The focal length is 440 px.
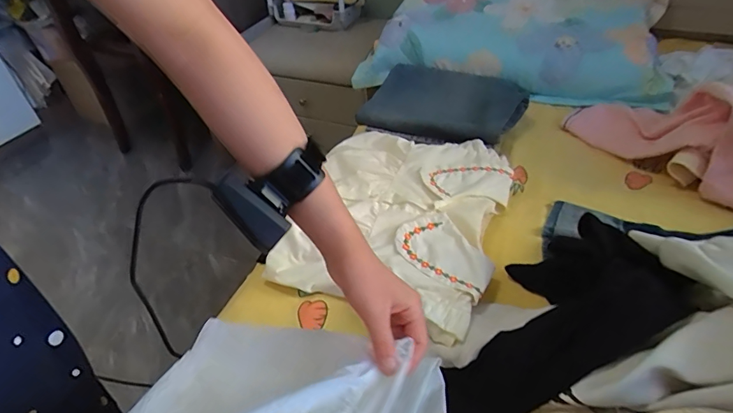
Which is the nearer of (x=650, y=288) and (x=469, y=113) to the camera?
(x=650, y=288)

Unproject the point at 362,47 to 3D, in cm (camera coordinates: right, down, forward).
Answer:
(-1.2, -46.1, 126.5)

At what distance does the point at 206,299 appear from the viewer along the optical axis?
1.176 metres

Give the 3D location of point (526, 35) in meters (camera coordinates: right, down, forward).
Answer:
(0.323, -0.345, 0.878)

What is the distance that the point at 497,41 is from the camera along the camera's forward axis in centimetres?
93.0

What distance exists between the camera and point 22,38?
1.705 meters

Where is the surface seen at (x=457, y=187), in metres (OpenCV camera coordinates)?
(0.137, -0.029, 0.650)

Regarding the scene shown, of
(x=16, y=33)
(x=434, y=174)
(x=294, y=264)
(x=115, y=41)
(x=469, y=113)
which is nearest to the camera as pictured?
(x=294, y=264)

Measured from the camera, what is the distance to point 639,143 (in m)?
0.747

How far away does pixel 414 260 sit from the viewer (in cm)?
55.3

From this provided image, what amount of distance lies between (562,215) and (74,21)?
61.46 inches

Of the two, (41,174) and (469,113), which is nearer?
(469,113)

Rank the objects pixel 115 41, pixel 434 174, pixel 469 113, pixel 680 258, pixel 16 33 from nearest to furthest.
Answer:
pixel 680 258
pixel 434 174
pixel 469 113
pixel 115 41
pixel 16 33

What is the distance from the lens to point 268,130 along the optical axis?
351 millimetres

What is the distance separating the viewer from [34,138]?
1877mm

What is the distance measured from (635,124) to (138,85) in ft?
4.728

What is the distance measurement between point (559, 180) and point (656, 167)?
15.6 cm

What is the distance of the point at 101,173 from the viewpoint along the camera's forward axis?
66.39 inches

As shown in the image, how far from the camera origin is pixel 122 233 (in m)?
1.388

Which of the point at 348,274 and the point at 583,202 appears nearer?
the point at 348,274

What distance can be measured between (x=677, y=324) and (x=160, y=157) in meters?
1.633

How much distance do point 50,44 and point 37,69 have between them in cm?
18.9

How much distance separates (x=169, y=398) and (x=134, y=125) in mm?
1420
